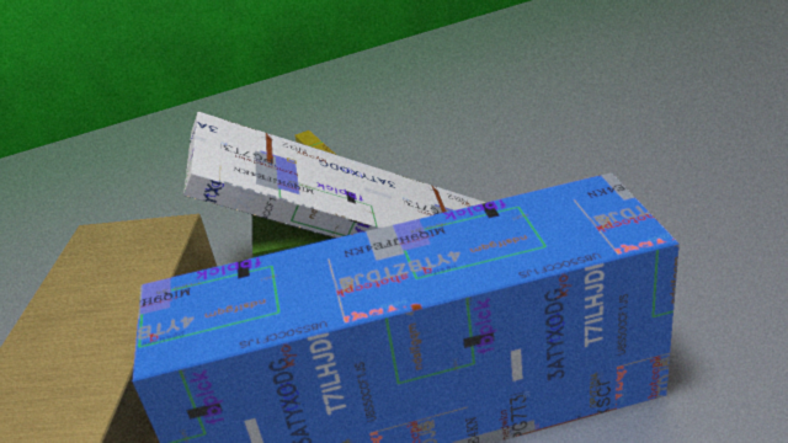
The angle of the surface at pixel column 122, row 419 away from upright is 0°.
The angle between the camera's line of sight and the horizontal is 34°.
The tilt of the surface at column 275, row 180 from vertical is 58°.
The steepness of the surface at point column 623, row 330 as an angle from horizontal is 90°.
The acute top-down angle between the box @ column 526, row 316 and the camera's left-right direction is 13°.
